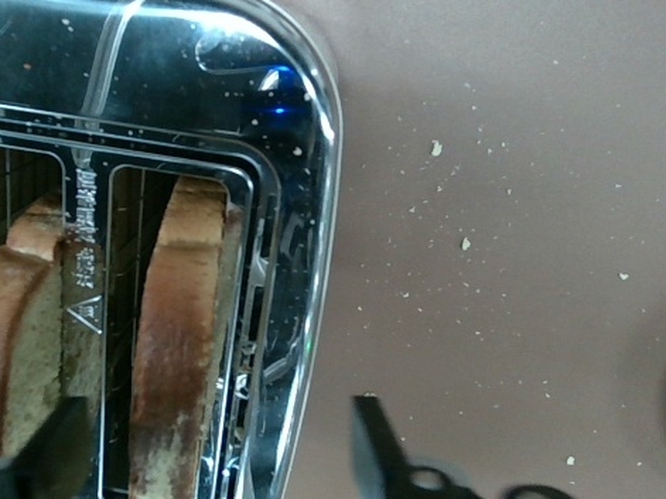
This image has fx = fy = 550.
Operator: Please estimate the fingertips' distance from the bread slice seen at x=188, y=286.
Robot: 47 millimetres
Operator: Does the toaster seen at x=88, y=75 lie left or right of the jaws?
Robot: Left
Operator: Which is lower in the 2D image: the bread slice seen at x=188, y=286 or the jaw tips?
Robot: The jaw tips
